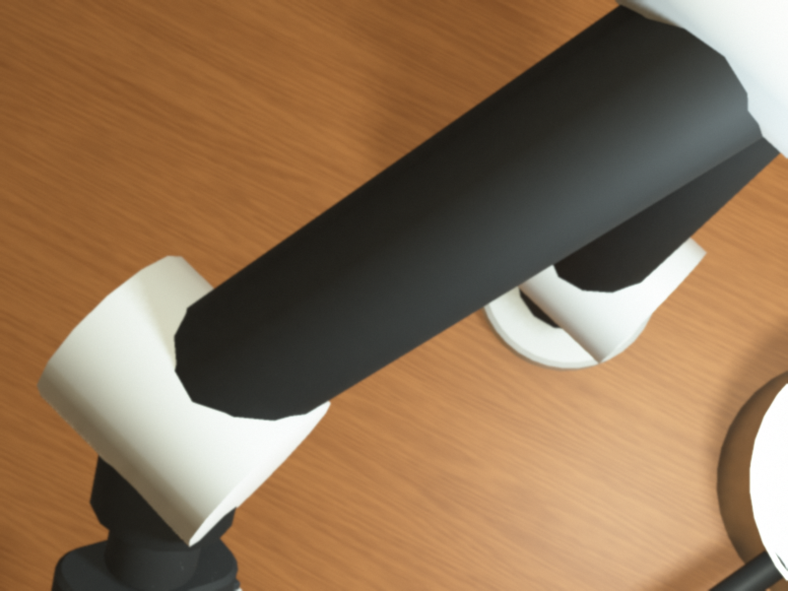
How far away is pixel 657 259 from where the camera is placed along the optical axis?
2.595 feet

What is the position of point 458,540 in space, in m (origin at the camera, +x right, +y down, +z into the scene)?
(0.049, 0.185, 1.034)

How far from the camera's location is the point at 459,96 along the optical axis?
1083 millimetres

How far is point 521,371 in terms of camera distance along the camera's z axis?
1.052 meters

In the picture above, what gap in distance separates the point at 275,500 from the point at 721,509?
13.23 inches

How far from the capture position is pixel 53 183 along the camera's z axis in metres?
1.075

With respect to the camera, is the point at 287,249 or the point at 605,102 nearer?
the point at 605,102

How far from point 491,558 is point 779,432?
0.239 m

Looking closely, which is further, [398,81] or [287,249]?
[398,81]

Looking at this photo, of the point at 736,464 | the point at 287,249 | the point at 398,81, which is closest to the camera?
the point at 287,249

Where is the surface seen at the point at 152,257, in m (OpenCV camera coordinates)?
(-0.188, -0.030, 1.066)

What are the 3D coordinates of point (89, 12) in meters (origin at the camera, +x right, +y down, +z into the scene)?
(-0.244, -0.226, 1.095)

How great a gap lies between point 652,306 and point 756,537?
0.648 feet

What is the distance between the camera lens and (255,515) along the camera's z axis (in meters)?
1.037

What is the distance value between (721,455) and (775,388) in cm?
9.0

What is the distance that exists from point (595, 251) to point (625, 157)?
0.815 feet

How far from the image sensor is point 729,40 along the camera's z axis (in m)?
0.513

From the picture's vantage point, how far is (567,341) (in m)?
1.020

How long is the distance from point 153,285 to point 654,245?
0.274m

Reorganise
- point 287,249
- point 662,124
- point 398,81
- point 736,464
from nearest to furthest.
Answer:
point 662,124 → point 287,249 → point 736,464 → point 398,81

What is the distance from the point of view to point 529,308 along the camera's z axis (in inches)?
40.10

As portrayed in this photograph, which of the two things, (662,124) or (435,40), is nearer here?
(662,124)

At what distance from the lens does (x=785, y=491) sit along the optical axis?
103.4 centimetres
